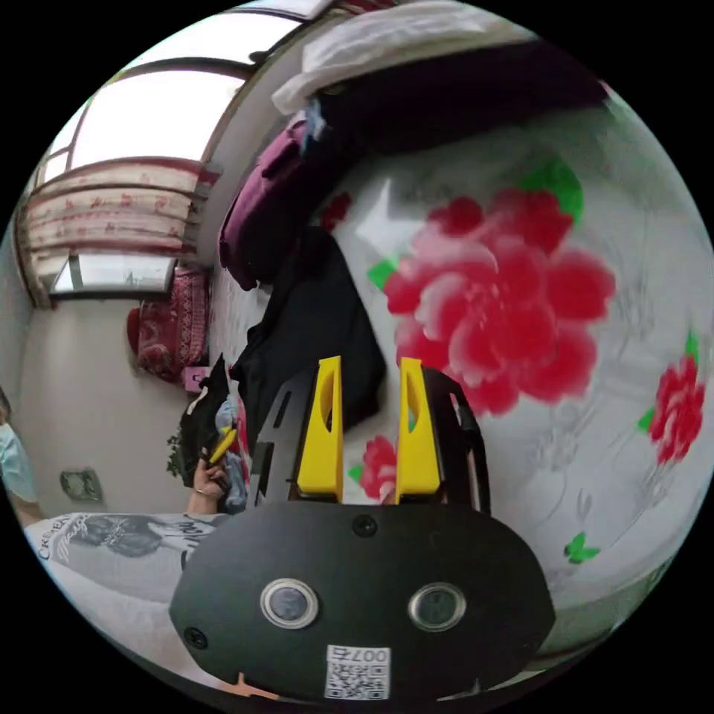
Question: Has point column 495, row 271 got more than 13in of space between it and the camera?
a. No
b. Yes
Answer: a

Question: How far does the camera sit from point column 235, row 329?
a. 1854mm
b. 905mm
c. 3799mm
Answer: b

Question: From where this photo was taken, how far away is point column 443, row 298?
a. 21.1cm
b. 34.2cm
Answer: a

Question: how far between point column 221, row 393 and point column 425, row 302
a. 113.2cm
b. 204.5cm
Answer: a

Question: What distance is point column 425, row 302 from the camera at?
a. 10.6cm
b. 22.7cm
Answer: b

